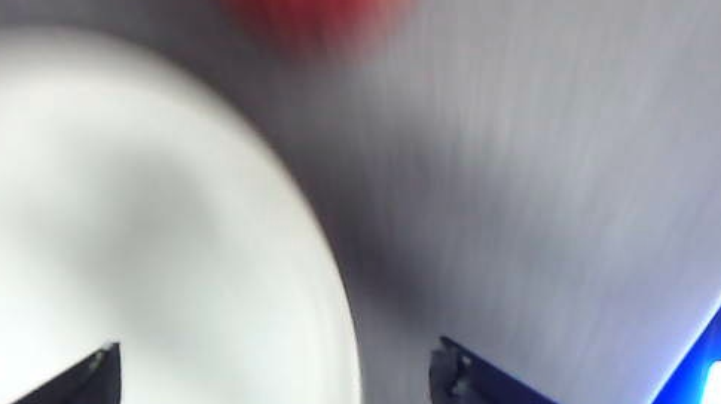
TCP approach distance the plate near (61, 300) (cm):
8.9
required lateral move for the plate near (61, 300):
left
